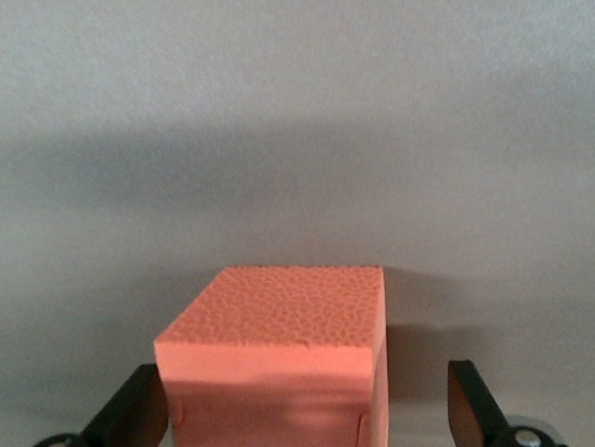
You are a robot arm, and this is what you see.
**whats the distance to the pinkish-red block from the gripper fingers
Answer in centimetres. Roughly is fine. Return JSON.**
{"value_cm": 4}

